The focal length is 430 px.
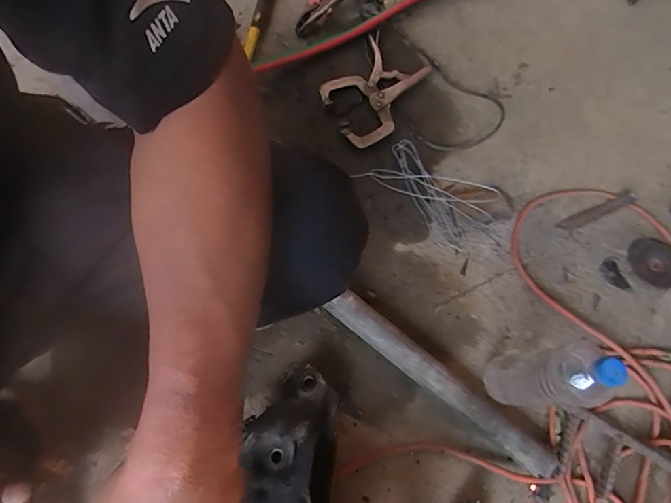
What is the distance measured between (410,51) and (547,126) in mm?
310

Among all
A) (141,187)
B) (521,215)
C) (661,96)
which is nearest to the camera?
(141,187)

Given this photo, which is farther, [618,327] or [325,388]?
[618,327]

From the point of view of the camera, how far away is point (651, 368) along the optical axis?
69.4 centimetres

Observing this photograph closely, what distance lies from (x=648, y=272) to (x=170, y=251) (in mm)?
839

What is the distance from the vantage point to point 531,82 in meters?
0.863

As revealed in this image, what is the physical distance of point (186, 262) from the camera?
246 mm

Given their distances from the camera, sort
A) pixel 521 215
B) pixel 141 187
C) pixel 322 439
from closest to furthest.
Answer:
pixel 141 187 → pixel 322 439 → pixel 521 215

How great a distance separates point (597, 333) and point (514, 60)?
22.53 inches

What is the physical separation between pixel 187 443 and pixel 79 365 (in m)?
0.536

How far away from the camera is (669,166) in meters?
0.862

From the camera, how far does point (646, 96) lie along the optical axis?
888mm

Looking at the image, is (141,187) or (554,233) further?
(554,233)

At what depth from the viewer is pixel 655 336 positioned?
0.730 meters

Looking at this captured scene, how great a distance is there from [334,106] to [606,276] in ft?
1.961

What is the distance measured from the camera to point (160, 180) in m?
0.250

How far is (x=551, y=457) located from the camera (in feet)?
2.051

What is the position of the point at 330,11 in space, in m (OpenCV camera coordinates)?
(-0.010, -0.487, 0.869)

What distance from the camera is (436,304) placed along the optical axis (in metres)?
0.728

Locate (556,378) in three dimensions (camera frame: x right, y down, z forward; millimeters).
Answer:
(261, 150, 497)

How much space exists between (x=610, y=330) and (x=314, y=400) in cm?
52.7

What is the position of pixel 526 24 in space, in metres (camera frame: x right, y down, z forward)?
(0.414, -0.492, 0.914)
